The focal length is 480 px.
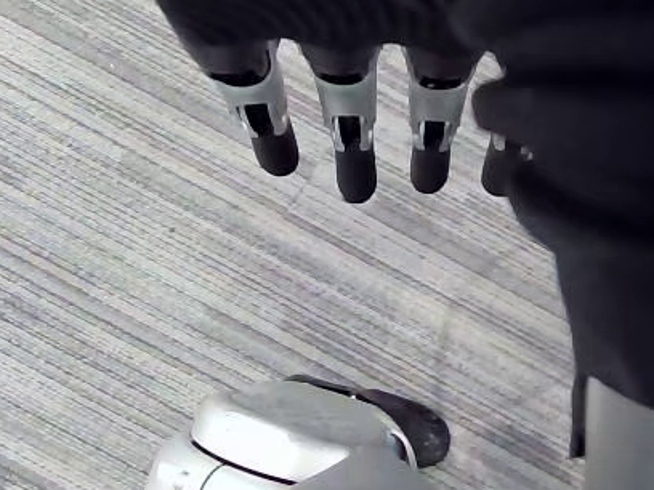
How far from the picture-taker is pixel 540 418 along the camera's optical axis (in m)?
0.504

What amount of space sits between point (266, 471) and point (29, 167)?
0.501 m

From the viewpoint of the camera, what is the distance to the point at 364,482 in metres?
0.148

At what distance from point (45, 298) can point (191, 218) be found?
6.23 inches

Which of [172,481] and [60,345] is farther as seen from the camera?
[60,345]

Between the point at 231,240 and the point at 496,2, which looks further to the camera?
the point at 231,240

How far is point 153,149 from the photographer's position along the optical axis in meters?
0.605

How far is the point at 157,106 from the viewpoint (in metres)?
0.623

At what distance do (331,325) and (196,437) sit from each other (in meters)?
0.328

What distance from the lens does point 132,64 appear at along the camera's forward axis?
63.9 centimetres

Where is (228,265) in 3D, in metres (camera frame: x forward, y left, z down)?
(0.563, 0.108, 0.024)

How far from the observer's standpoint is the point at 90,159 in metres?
0.590

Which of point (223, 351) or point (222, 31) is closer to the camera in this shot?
point (222, 31)

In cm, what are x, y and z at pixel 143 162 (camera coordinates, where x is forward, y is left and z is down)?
(59.9, 20.6, -9.3)

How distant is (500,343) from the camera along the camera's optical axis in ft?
1.747

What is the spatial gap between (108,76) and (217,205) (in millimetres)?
210

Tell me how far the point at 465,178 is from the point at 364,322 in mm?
231

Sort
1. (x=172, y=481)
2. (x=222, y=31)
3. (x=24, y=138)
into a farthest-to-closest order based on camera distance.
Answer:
(x=24, y=138) → (x=172, y=481) → (x=222, y=31)

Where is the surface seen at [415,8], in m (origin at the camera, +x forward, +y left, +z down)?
(0.070, -0.013, -0.034)

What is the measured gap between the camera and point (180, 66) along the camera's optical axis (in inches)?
25.29

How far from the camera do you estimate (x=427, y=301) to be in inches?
21.62

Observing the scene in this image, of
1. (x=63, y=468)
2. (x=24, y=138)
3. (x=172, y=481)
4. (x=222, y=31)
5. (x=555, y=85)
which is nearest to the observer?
(x=555, y=85)

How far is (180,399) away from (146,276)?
0.449 feet
